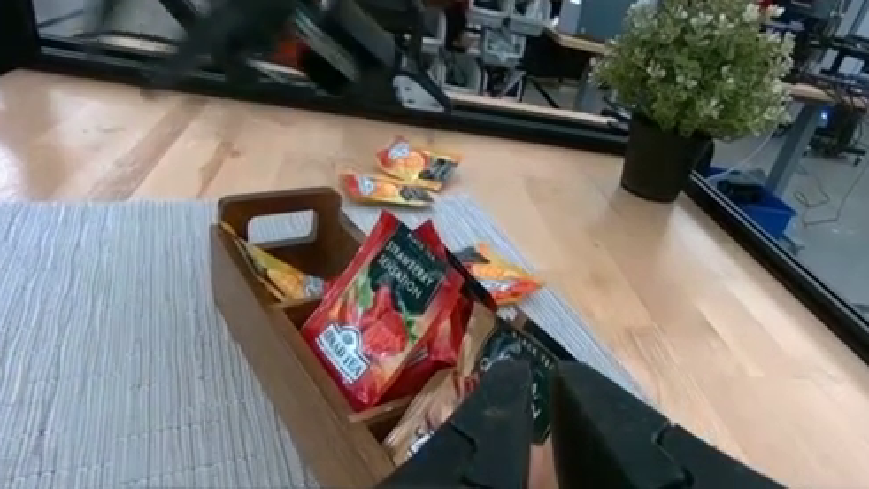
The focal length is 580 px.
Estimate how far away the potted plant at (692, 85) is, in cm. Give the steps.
Real size ≈ 15.9 cm
Opposite edges: (634, 4), (731, 139)
Size in pixels = √((731 - 634)² + (139 - 4)²) = 166 px
Depth = focal length · real size / size in pixels = 580 · 15.9 / 166 = 55.6 cm
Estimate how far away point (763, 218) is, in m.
2.62
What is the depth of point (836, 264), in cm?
263.0
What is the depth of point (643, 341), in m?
0.39
